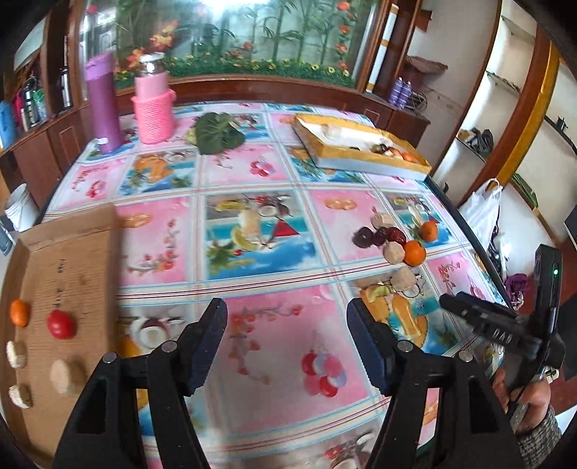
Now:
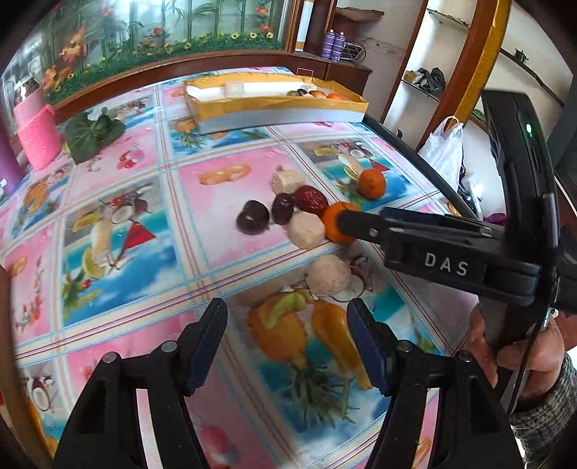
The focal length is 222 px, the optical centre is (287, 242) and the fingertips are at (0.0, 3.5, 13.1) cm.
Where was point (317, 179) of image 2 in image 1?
[396, 221]
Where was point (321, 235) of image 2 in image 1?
[402, 257]
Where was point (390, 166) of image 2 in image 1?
[439, 220]
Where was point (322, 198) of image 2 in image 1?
[403, 236]
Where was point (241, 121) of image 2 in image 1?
[346, 165]
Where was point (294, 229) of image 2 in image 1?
[389, 251]
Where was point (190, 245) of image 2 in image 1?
[325, 245]
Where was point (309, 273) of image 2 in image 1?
[392, 277]
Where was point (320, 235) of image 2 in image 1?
[402, 257]
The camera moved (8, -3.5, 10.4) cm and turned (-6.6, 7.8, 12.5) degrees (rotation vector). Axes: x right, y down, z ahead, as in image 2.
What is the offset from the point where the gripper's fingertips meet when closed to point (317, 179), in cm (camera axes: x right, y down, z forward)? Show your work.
Same point in image 1: (396, 221)
Lens distortion: too large to triangulate
Estimated depth ≈ 22.8 cm
Right of the camera ≈ 3.2 cm
Down from the camera ≈ -6.8 cm
From the fingertips = (right, down, depth) − fingertips = (3.2, -6.8, 22.8) − (0.0, 3.5, 13.1) = (3.2, -10.3, 9.7) cm
Between the fingers? no
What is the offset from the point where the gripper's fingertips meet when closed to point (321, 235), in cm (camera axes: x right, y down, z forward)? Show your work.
Same point in image 1: (402, 257)
Lens distortion: too large to triangulate
Estimated depth ≈ 16.8 cm
Right of the camera = (x − centre x) × depth / focal length = (321 − 287) × 16.8 / 222 = 2.6 cm
Down from the camera = (y − centre y) × depth / focal length = (235 − 242) × 16.8 / 222 = -0.5 cm
From the fingertips = (right, down, depth) − fingertips = (2.6, -0.5, 16.8) − (0.0, 3.5, 13.1) = (2.6, -4.0, 3.7) cm
Between the fingers? no
